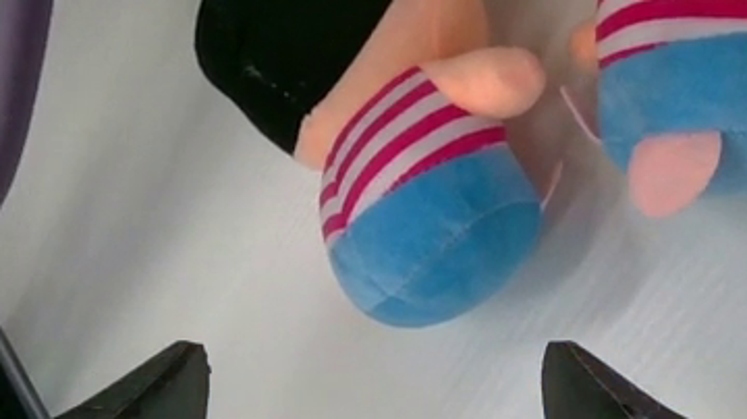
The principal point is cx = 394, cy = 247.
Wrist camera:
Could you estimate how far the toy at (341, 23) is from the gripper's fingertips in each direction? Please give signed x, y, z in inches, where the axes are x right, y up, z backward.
[-0.6, 3.8, -5.1]
